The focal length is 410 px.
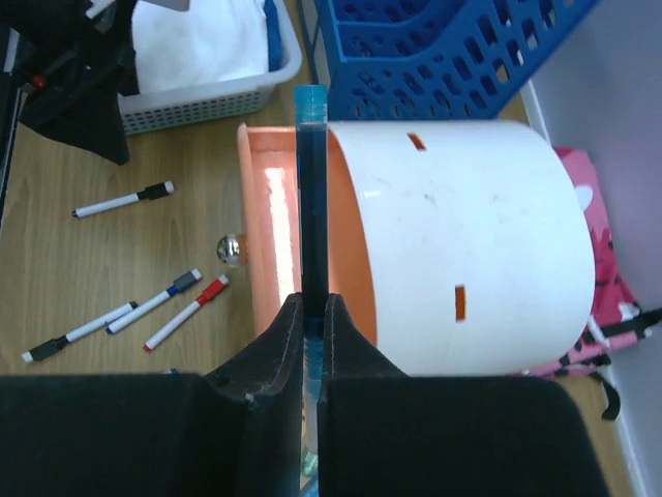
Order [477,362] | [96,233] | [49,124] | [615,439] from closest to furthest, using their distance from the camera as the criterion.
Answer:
[477,362] < [49,124] < [96,233] < [615,439]

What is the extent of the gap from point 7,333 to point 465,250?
451 mm

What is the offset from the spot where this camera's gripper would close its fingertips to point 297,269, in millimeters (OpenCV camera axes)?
(-21, -6, 148)

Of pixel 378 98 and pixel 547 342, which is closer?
pixel 547 342

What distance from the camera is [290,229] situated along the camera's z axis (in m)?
0.306

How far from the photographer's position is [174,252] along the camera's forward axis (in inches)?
18.35

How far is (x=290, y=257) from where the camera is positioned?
0.299 meters

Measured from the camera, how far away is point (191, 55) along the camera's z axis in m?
0.431

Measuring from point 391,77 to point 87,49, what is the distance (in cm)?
31.7

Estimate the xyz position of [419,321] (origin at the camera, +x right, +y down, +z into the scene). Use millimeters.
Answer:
(51, 42, 243)

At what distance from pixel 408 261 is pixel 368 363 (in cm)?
16.3

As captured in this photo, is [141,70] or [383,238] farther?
[141,70]

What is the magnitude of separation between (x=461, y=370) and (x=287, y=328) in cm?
20.0

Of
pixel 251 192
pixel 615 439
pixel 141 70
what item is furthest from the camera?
pixel 615 439

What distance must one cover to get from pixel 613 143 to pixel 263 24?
0.468 m

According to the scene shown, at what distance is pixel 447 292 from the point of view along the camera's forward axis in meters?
0.247

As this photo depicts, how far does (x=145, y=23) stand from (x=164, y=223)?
0.701 ft

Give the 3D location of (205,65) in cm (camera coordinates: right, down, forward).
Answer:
(-13.9, -20.0, 43.6)

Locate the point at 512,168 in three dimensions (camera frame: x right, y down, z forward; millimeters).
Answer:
(124, -57, 281)

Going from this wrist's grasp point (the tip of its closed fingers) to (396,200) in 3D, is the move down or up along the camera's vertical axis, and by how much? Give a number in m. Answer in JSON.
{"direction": "up", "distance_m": 0.051}

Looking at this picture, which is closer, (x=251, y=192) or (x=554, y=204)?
(x=251, y=192)

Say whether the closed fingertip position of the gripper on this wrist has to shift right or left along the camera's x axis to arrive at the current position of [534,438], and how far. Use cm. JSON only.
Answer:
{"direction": "right", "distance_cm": 2.1}

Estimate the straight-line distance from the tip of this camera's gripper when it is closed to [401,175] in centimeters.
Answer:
13.8

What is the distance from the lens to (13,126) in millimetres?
477

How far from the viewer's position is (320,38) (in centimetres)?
51.3

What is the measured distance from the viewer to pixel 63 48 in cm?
28.6

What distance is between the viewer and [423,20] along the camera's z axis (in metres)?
0.466
